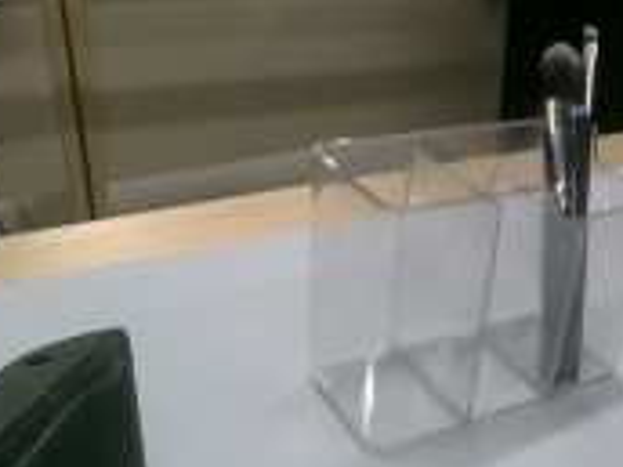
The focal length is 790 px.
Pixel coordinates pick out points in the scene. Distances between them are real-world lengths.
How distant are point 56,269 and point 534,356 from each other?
0.901 ft

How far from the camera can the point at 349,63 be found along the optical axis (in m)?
1.70

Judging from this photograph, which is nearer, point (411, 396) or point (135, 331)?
point (411, 396)

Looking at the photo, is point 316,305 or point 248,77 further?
point 248,77

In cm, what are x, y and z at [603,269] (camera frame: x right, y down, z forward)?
(11.3, 1.4, 29.4)

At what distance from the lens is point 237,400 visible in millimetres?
315

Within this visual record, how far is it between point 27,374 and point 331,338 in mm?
219

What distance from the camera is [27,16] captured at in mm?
1374

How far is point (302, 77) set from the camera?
65.57 inches

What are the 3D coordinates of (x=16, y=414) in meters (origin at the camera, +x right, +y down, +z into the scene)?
(-0.026, 0.017, 0.074)

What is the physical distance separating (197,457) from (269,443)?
2.6 centimetres

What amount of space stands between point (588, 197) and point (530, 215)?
0.07 m

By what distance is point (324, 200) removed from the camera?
28.1 cm

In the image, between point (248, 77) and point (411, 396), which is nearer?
point (411, 396)

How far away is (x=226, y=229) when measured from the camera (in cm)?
50.0

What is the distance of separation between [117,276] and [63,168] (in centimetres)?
116.2

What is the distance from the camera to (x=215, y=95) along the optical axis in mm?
1591

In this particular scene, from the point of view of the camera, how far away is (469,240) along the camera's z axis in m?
0.26

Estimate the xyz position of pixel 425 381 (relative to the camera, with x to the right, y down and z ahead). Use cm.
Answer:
(4.1, 5.4, 27.9)

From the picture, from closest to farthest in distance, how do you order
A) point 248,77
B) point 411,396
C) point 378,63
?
point 411,396
point 248,77
point 378,63

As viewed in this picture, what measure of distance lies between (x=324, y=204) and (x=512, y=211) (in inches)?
2.60

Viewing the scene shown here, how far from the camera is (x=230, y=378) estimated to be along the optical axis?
12.91 inches

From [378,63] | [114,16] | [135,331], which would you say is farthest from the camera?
[378,63]
